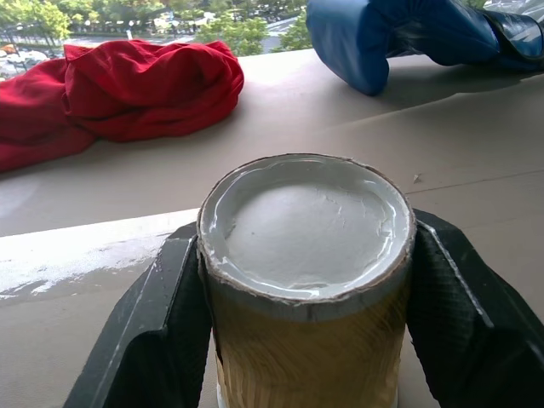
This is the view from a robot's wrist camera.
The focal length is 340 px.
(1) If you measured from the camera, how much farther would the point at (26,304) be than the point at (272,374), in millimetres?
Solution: 94
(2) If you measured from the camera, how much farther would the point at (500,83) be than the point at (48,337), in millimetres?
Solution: 210
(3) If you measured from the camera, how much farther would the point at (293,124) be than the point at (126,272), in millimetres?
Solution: 149
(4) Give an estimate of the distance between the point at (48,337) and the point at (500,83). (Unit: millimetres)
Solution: 450
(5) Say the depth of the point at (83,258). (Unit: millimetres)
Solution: 195
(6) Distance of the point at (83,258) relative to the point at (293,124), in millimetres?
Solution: 220
